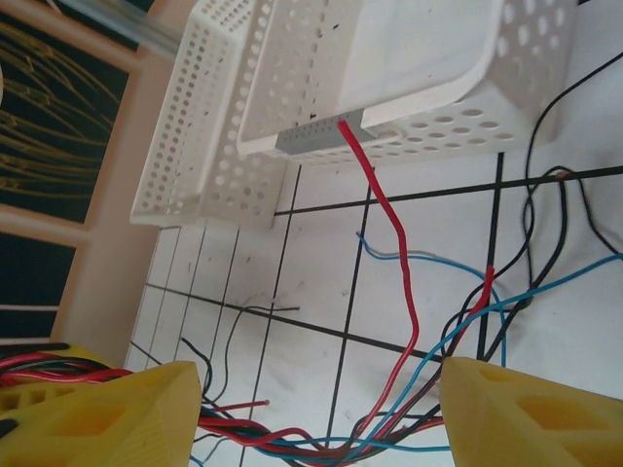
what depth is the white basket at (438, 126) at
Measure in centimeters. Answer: approximately 19.5 centimeters
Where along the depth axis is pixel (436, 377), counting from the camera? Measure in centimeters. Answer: approximately 21.1 centimeters
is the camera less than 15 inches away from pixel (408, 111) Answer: yes
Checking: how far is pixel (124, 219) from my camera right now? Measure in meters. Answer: approximately 0.723 meters
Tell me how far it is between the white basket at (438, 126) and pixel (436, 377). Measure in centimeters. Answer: approximately 13.4 centimeters
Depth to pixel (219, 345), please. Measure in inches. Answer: approximately 16.2 inches
